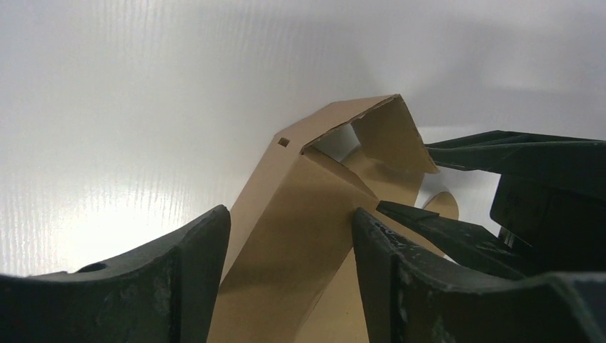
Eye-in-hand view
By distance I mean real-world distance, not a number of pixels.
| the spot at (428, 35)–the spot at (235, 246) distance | 0.210m |
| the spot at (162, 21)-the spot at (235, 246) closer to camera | the spot at (235, 246) |
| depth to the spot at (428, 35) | 0.235m |
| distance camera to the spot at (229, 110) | 0.216m |
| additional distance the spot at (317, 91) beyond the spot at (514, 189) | 0.041m |
